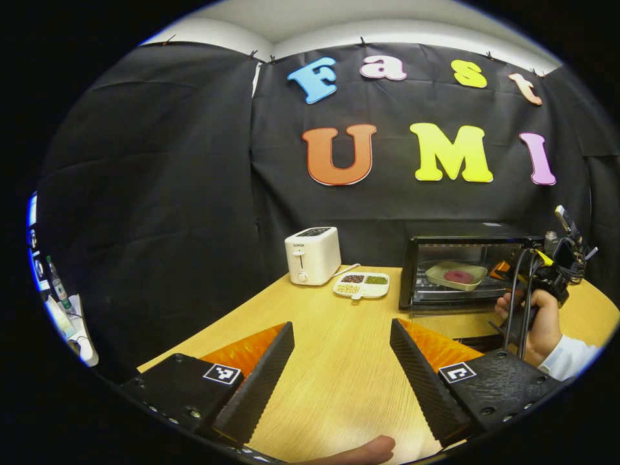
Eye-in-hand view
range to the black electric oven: 30.4 cm.
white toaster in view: Yes.
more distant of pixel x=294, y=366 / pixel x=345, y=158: Pixel x=345, y=158.
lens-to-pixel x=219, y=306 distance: 73.1 cm.
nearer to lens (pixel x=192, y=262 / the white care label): Not in frame.
